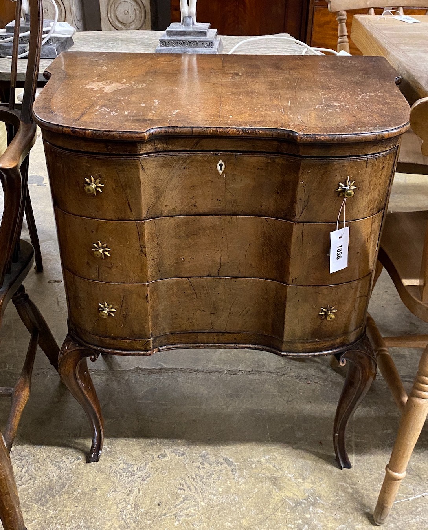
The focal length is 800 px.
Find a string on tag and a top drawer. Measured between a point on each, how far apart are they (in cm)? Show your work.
String on tag: pixel (344, 216), depth ≈ 125.1 cm
Top drawer: pixel (217, 185), depth ≈ 125.2 cm
Gap in the image plane ≈ 20.6 cm
Depth gap = 125.2 - 125.1 = 0.1 cm
Straight-line distance = √(gap in the image plane² + depth gap²) = √(20.6² + 0.1²) = 20.6 cm
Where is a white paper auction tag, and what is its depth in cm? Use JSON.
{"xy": [338, 249], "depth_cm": 127.3}
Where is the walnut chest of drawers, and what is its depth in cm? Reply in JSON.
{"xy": [219, 205], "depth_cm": 127.4}
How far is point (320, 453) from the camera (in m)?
1.597
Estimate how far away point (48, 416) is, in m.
1.667
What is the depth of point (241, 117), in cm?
121.0
